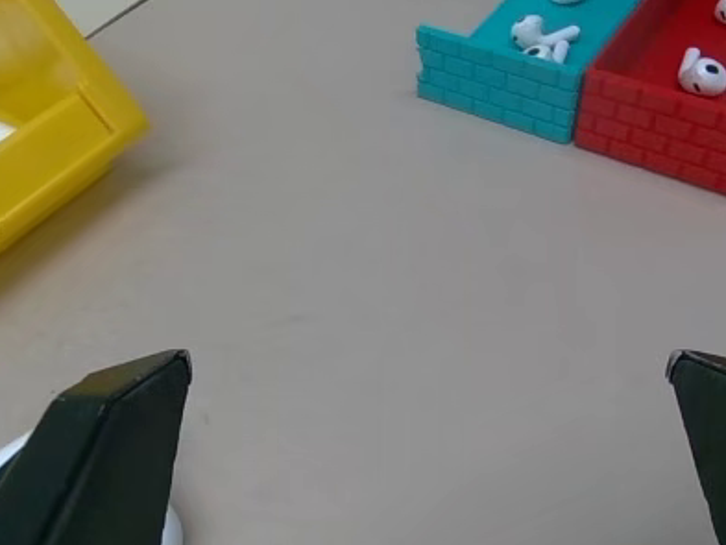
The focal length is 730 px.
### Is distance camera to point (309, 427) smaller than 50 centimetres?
Yes

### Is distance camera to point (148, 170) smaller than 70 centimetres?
Yes

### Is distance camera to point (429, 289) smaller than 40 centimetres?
Yes

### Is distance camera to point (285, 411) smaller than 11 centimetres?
No

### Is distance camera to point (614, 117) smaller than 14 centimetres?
No

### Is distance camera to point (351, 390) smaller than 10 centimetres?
No

